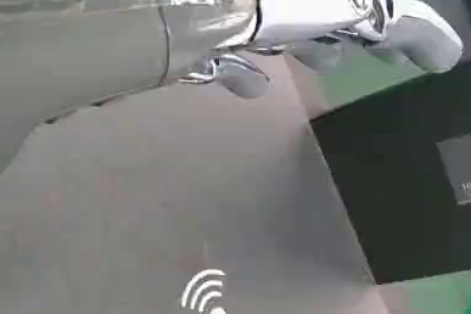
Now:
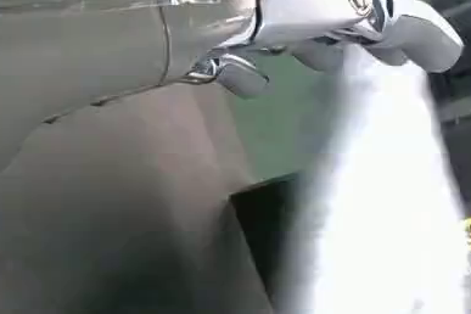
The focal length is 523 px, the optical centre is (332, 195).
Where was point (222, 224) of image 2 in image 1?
[302, 150]
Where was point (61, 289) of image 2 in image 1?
[166, 204]
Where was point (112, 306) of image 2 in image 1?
[212, 224]
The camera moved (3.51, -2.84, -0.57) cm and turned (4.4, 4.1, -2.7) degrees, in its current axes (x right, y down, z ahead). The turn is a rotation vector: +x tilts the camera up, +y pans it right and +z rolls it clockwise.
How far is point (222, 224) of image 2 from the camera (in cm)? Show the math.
Match in image 1: (302, 150)
Lens distortion: small
Corrected for the turn = (302, 150) rotated by (-4.4, -4.1, 2.7) degrees = (266, 188)
Shift in x = 266 − 222 = 44 px
Pixels from centre = 266 − 332 = -66 px
Depth = (focal length × move right − pixels from centre × move ahead) ÷ shift = (523 × 3.51 − (-66) × (-0.57)) ÷ 44 = (1835.73 − 37.62) ÷ 44 = 1798.11 ÷ 44 = 40.9 cm
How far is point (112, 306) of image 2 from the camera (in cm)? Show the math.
Match in image 1: (212, 224)
Lens distortion: small
Corrected for the turn = (212, 224) rotated by (-4.4, -4.1, 2.7) degrees = (169, 259)
Shift in x = 169 − 112 = 57 px
Pixels from centre = 169 − 332 = -163 px
Depth = (focal length × move right − pixels from centre × move ahead) ÷ shift = (523 × 3.51 − (-163) × (-0.57)) ÷ 57 = (1835.73 − 92.91) ÷ 57 = 1742.82 ÷ 57 = 30.6 cm
